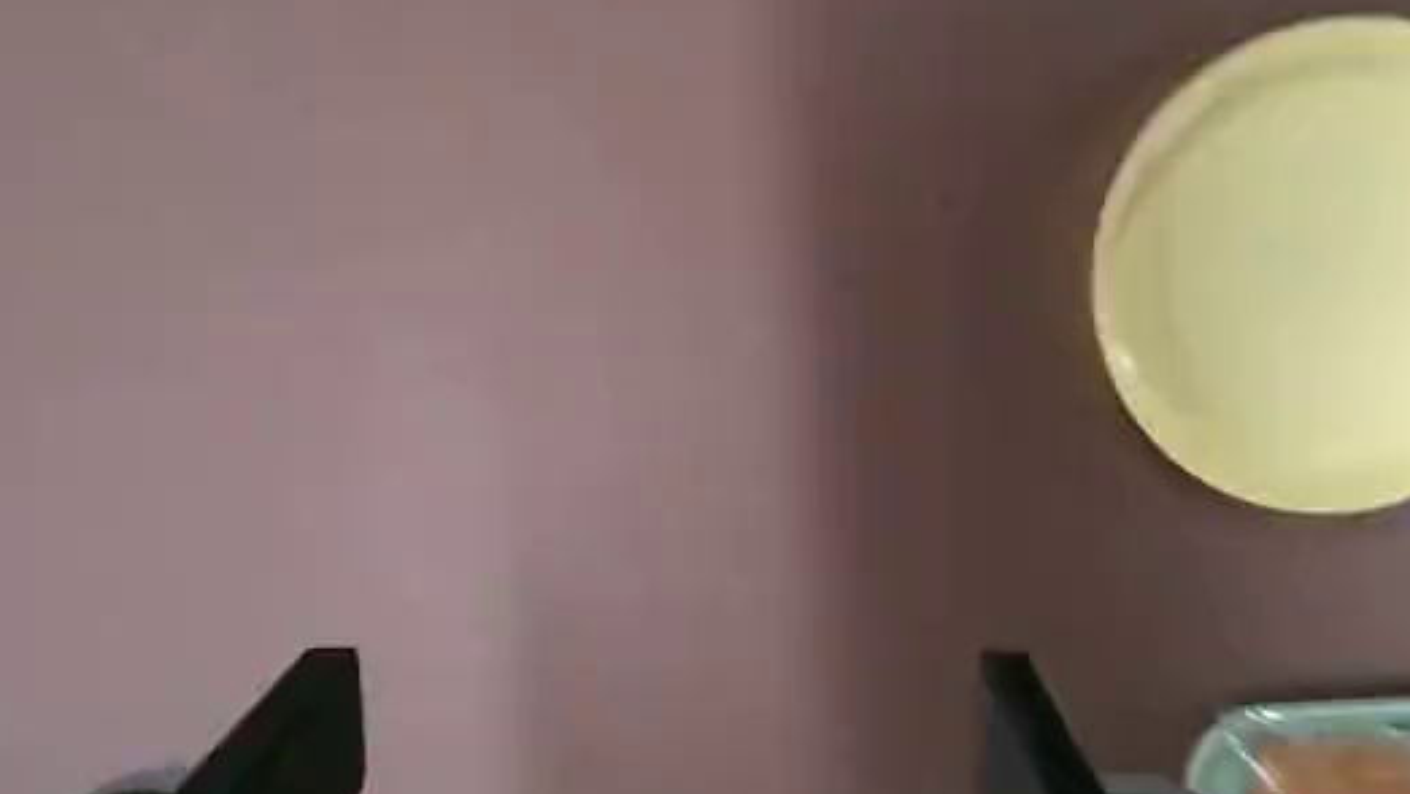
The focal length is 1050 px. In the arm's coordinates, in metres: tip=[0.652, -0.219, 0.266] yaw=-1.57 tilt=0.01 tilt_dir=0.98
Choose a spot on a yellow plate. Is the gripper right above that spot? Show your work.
Yellow plate: at (1341, 252)
Going straight down, the gripper lands at: (727, 373)
Error right in the image ≈ 0.239 m
Error up in the image ≈ 0.048 m
Image right, in the arm's axes = (cos(yaw), sin(yaw)) = (cos(-1.57), sin(-1.57)) = (0.001, -1.000)
Image up, in the arm's axes = (-sin(yaw), cos(yaw)) = (1.000, 0.001)
Move = error right × image right + error up × image up = 0.239 × (0.001, -1.000) + 0.048 × (1.000, 0.001) = (0.048, -0.239) m
Goal = tip + move = (0.652, -0.219) + (0.048, -0.239) = (0.700, -0.458) m
Length of the move = √(0.048² + (-0.239)²) = 0.244 m
Lined up (within 0.02 m)? 0.244 ≥ 0.02, so no
